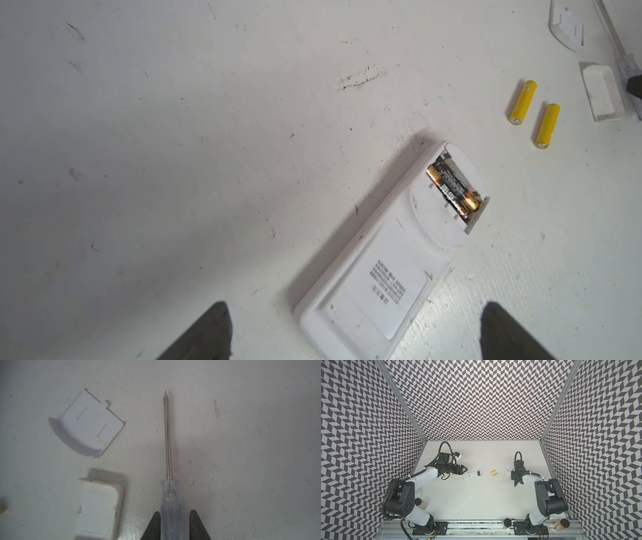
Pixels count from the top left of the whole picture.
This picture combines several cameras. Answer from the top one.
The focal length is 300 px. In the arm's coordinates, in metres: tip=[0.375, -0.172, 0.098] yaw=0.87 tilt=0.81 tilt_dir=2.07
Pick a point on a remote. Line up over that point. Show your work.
Remote: pixel (377, 271)
Where the gripper would land: (296, 285)
Offset right in the image ≈ 0.042 m
Offset up in the image ≈ 0.007 m
Image right, in the arm's axes = (cos(yaw), sin(yaw)) = (cos(0.87), sin(0.87)) = (0.645, 0.764)
Image up, in the arm's axes = (-sin(yaw), cos(yaw)) = (-0.764, 0.645)
Move = offset right · image right + offset up · image up = 0.042 · (0.645, 0.764) + 0.007 · (-0.764, 0.645) = (0.022, 0.037) m
Target = tip + move = (0.375, -0.172) + (0.022, 0.037) = (0.397, -0.135) m
Distance to move = √(0.022² + 0.037²) = 0.043 m
Already lined up (within 0.02 m)? 0.043 ≥ 0.02, so no
